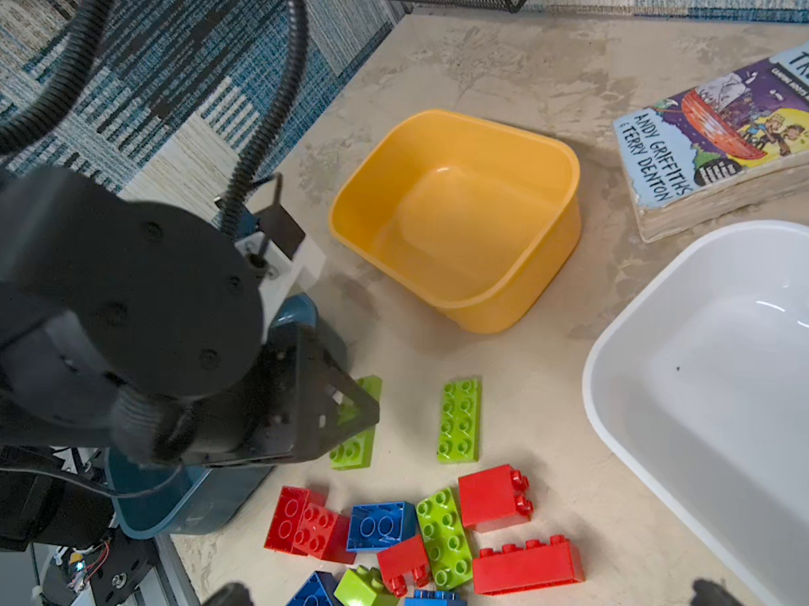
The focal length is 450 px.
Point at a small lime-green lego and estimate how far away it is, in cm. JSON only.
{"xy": [462, 394], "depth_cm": 38.3}
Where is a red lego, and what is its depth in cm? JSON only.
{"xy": [542, 566], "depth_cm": 27.6}
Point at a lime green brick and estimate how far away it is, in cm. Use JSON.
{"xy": [445, 538], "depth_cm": 32.9}
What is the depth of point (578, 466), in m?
0.325
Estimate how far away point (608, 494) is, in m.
0.308
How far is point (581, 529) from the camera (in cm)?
30.6
